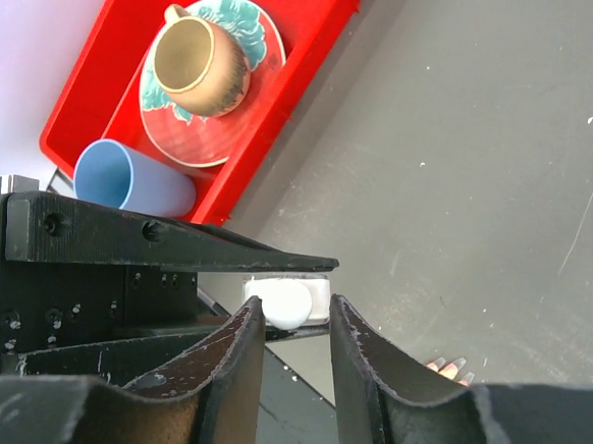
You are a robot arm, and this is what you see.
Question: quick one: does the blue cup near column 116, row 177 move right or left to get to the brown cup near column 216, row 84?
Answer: right

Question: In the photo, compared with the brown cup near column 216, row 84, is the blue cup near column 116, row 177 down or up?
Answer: down

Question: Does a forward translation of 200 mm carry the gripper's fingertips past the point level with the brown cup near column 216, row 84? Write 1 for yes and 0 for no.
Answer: 0

